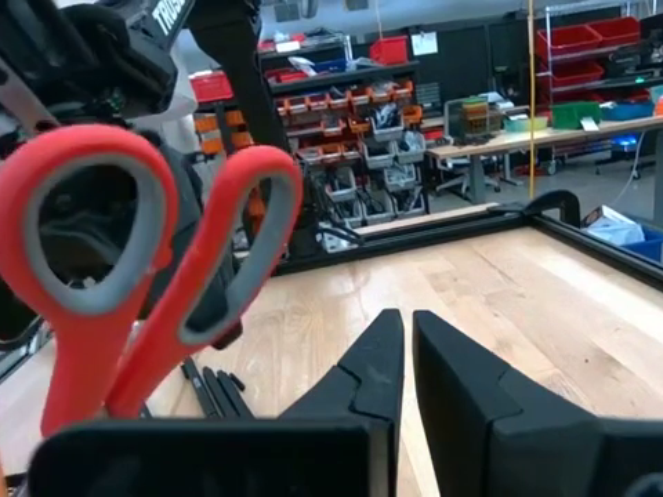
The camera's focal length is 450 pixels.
distance from camera to the spot at pixel (x=402, y=247) = 69.0cm.
the spot at pixel (x=392, y=177) depth (from camera) = 219.9cm.
nearest to cam (the spot at pixel (x=578, y=345)|the spot at pixel (x=341, y=62)) = The spot at pixel (x=578, y=345).
the spot at pixel (x=394, y=115) observed depth = 208.8cm.
sensor-to-spot at pixel (x=366, y=274) distance = 63.2cm.
